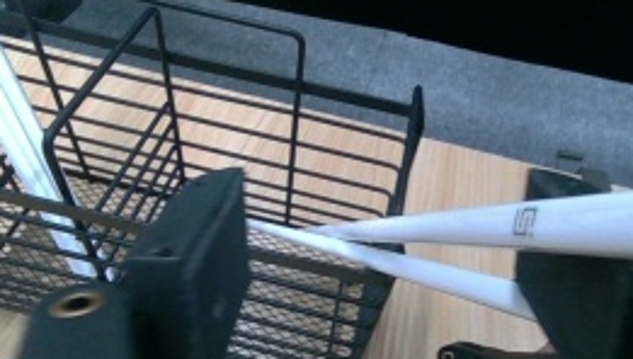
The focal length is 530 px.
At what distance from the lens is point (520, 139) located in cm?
130.0

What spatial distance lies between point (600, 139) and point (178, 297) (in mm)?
1468

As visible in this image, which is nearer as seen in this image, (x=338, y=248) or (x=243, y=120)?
(x=338, y=248)

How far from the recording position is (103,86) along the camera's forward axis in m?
0.390

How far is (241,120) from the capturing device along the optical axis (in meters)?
0.372

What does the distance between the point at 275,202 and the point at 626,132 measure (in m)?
1.347

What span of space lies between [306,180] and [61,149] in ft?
0.492

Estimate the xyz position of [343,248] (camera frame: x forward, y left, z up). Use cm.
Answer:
(17.3, -0.9, -2.3)

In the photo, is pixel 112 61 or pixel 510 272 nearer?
pixel 112 61

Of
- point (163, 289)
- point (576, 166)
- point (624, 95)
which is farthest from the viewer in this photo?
point (624, 95)

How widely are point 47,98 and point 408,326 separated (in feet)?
0.931

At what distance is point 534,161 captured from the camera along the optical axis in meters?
1.256

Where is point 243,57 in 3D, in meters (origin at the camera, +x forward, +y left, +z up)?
(1.471, 0.194, 0.329)

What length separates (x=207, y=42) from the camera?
148.9 cm

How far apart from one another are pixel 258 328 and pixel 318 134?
0.151 m

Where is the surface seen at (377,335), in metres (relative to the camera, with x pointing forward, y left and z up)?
(0.281, -0.033, -0.086)

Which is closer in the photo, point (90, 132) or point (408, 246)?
point (408, 246)

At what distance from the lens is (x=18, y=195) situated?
165 mm

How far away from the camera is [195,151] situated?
35.0 cm

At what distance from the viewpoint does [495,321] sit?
0.292m

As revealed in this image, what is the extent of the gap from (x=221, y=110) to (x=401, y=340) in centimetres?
20.0

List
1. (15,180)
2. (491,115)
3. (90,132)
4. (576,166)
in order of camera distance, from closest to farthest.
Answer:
(15,180) < (90,132) < (576,166) < (491,115)

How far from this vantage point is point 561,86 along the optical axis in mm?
1452
